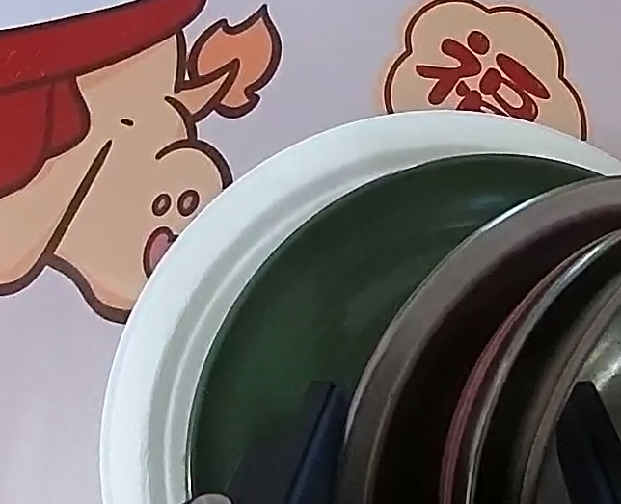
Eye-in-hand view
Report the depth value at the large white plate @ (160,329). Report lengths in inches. about 6.5 in
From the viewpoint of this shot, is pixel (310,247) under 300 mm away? yes
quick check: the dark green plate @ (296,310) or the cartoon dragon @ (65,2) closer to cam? the dark green plate
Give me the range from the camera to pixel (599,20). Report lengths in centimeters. about 22.8 cm
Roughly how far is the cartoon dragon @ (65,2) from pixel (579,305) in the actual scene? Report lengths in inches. about 8.9 in
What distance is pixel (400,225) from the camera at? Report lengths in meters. about 0.172 m
